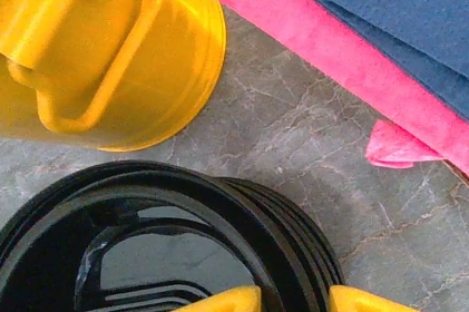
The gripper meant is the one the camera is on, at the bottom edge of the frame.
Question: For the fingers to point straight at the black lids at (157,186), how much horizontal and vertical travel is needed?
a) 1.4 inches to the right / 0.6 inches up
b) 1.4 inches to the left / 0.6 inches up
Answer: b

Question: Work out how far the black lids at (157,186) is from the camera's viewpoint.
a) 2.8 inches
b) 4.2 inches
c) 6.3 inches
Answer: b

